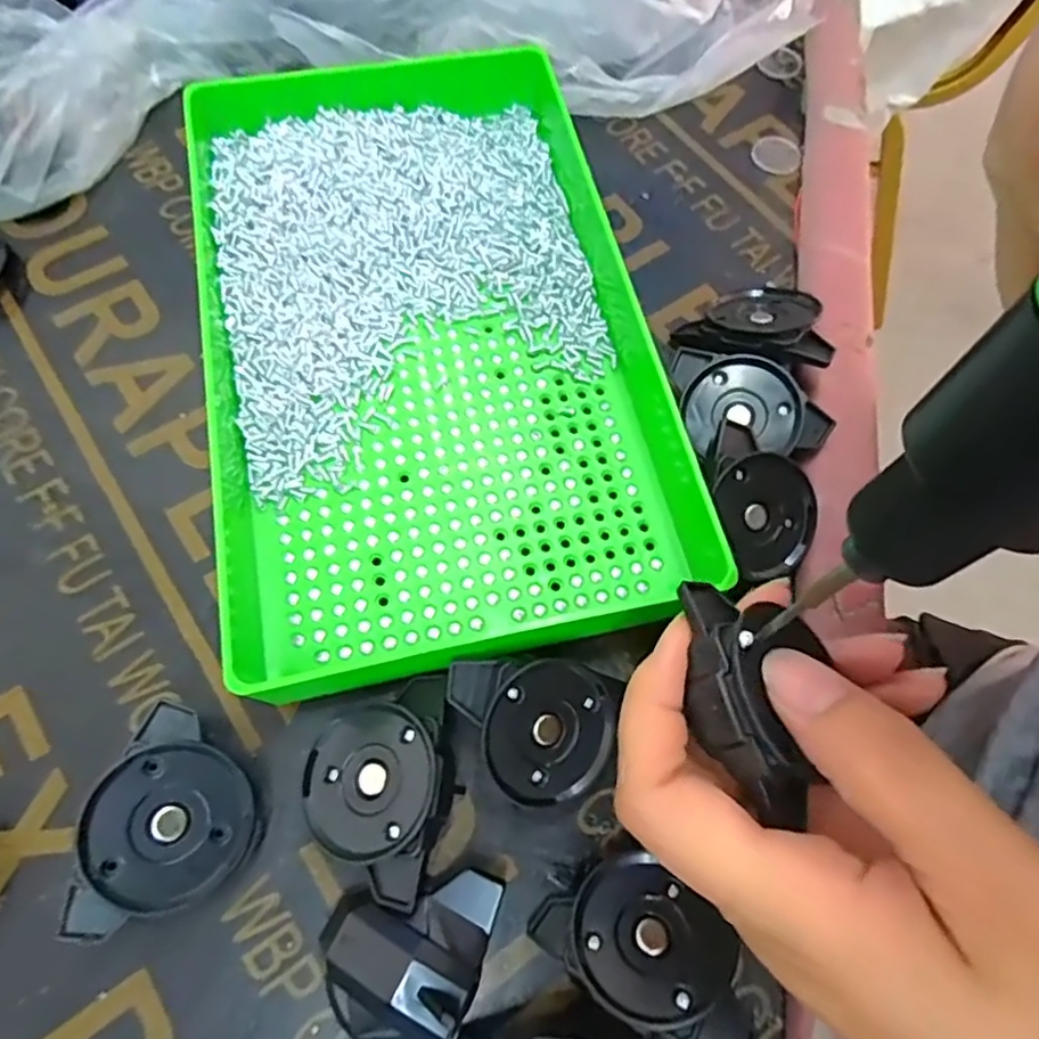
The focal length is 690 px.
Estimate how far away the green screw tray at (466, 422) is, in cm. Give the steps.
Endpoints: (417, 61), (483, 656)
Actual span ≈ 22.6 cm
Span in the image = sqrt((483 - 417)^2 + (656 - 61)^2) = 599 px
Depth = focal length * actual span / span in the image = 690 * 22.6 / 599 = 26.0 cm
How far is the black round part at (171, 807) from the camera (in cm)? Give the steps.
Endpoints: (203, 734), (57, 935)
Actual span ≈ 7.0 cm
Span in the image = sqrt((203 - 57)^2 + (935 - 734)^2) = 248 px
Depth = focal length * actual span / span in the image = 690 * 7.0 / 248 = 19.5 cm
